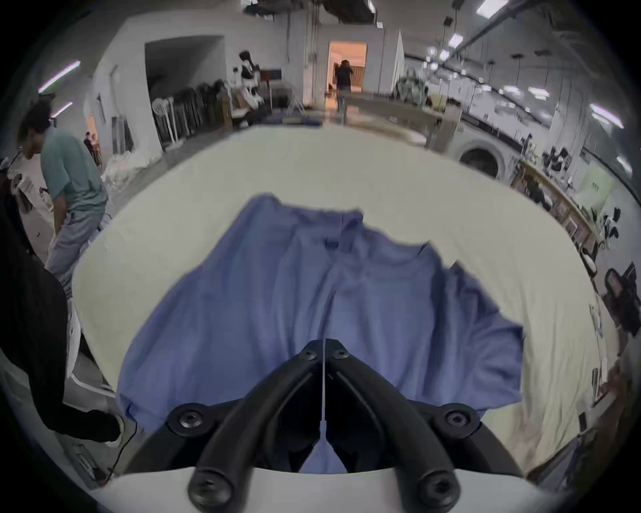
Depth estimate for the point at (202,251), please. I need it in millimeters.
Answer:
248 millimeters
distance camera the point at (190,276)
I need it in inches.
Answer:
8.2 inches
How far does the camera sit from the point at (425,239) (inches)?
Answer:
11.8 inches
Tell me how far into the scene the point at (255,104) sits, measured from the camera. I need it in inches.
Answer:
96.6 inches
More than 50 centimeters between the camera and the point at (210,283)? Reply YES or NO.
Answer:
NO
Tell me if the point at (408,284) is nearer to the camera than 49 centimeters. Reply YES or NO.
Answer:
YES
